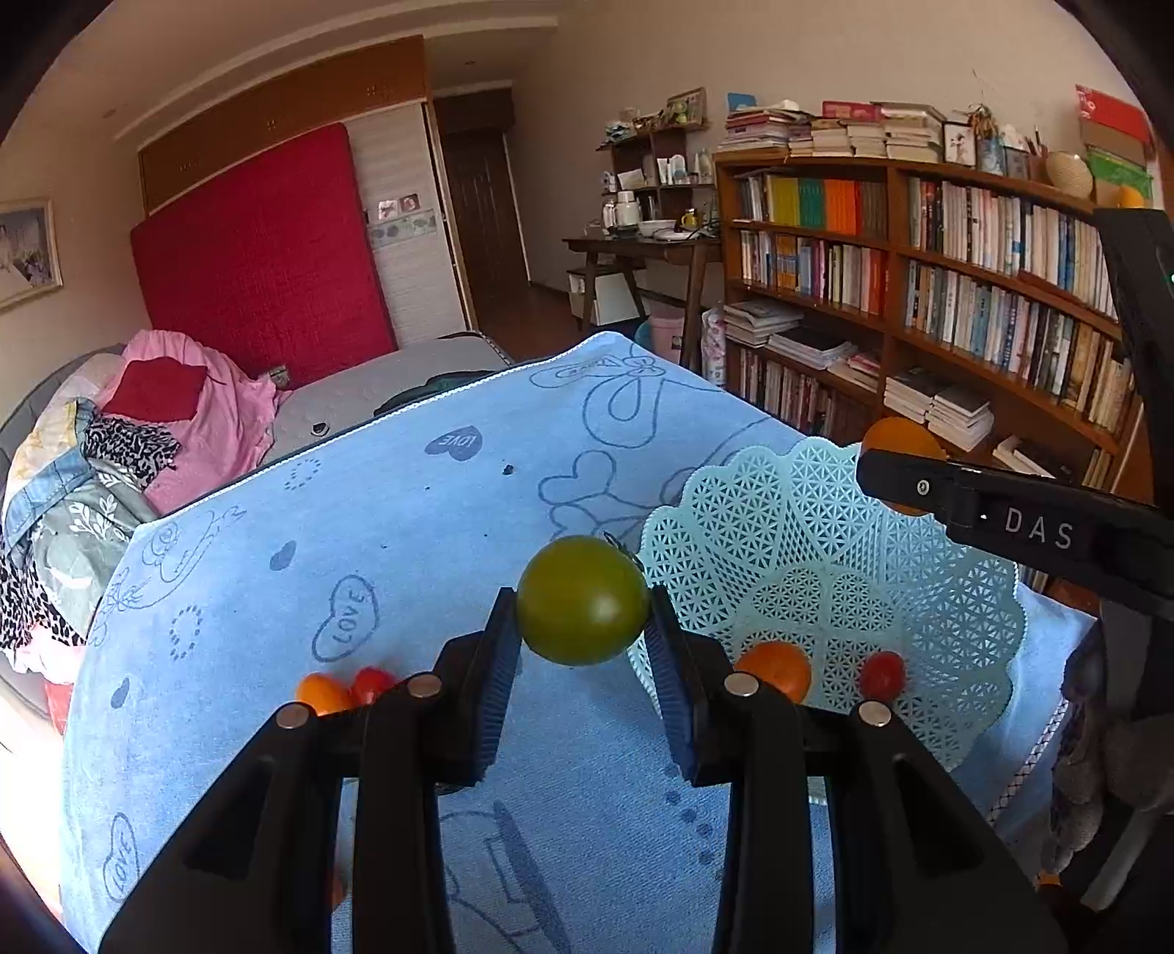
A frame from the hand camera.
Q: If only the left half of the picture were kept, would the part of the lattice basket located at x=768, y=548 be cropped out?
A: yes
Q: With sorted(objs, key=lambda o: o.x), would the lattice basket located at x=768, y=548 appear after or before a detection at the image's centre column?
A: after
